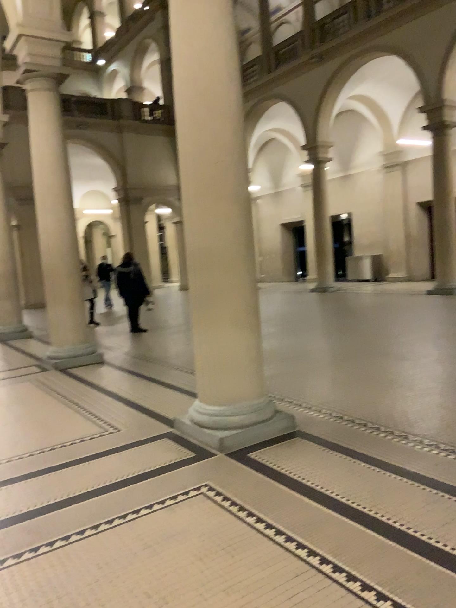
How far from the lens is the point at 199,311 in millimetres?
3836

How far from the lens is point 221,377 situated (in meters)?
3.84

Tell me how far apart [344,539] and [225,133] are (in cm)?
278

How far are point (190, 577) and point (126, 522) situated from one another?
633mm

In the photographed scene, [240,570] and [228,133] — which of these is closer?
[240,570]

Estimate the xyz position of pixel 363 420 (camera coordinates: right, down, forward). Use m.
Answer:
(1.11, 1.00, 4.11)

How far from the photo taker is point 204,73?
3689 millimetres

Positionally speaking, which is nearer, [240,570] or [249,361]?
[240,570]

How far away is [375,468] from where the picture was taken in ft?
10.6

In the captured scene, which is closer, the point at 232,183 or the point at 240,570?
the point at 240,570

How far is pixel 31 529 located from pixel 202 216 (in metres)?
2.29

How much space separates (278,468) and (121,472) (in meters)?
1.06

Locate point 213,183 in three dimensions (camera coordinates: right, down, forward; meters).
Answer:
(-0.10, -0.84, 3.73)

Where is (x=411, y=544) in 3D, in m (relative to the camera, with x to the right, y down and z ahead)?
(0.86, 1.16, 2.37)

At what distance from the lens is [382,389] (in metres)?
4.73

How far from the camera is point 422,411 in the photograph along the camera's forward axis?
163 inches

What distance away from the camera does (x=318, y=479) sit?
3.11 metres

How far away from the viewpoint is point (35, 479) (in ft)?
11.1

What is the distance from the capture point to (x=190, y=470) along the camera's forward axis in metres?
3.40

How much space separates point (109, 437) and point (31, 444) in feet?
2.04

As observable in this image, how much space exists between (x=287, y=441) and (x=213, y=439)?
0.56m
